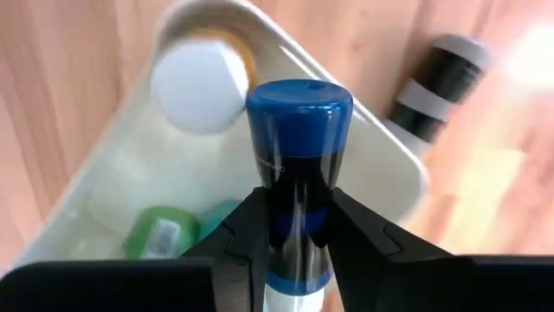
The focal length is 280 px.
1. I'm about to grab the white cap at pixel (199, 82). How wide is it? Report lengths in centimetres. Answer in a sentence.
I'd say 2.9 cm.
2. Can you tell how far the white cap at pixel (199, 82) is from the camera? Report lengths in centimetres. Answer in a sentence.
It's roughly 8.4 cm from the lens.
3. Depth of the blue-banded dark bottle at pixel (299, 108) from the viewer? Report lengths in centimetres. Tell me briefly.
7.5 cm.
